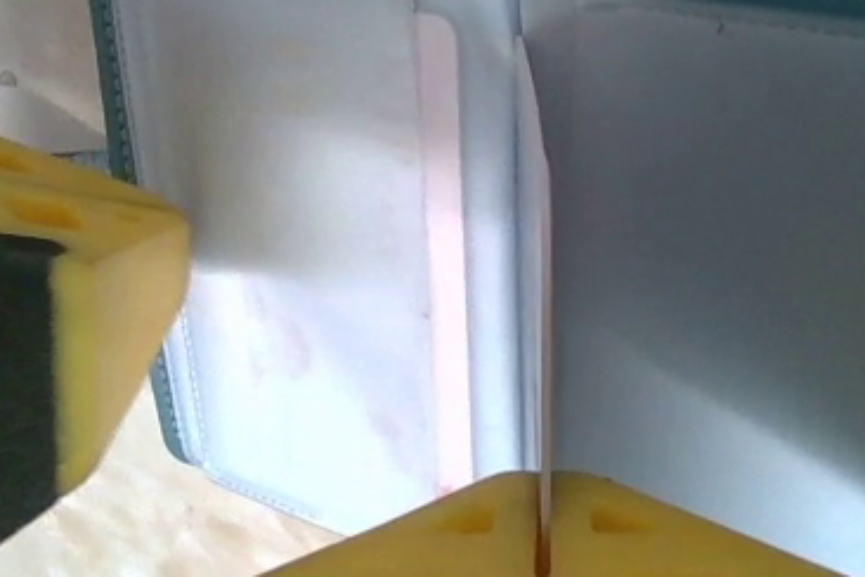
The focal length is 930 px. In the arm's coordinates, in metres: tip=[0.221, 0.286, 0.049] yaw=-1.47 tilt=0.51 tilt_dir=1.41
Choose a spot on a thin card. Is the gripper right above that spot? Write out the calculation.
Thin card: at (537, 275)
Spot straight below the gripper: (671, 358)
Offset right in the image ≈ -0.018 m
Offset up in the image ≈ 0.009 m
Image right, in the arm's axes = (cos(yaw), sin(yaw)) = (cos(-1.47), sin(-1.47)) = (0.101, -0.995)
Image up, in the arm's axes = (-sin(yaw), cos(yaw)) = (0.995, 0.101)
Move = offset right * image right + offset up * image up = -0.018 * (0.101, -0.995) + 0.009 * (0.995, 0.101) = (0.007, 0.019) m
Target = tip + move = (0.221, 0.286) + (0.007, 0.019) = (0.228, 0.305) m
Distance to move = sqrt(0.007^2 + 0.019^2) = 0.02025 m
Lined up (within 0.02 m)? 0.02025 >= 0.02, so no
